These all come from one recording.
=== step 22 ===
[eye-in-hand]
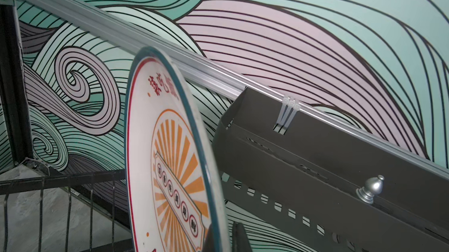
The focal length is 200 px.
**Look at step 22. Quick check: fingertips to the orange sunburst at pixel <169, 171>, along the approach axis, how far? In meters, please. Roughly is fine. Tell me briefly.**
0.06 m.

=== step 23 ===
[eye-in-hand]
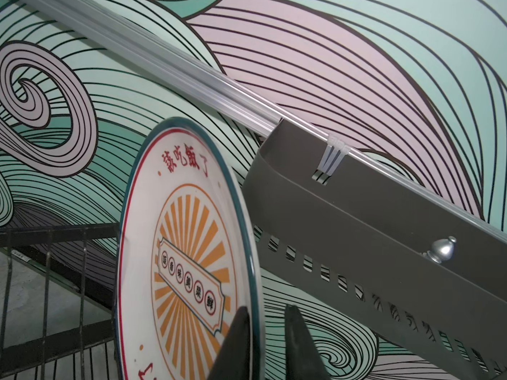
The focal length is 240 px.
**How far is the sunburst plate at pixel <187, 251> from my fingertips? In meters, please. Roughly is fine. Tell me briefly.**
That's about 0.09 m.

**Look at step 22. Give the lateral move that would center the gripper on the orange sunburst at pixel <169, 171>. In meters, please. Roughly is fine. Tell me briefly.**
Best guess: 0.04 m left.

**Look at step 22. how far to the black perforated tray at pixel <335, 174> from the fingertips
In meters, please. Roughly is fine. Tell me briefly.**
About 0.22 m.

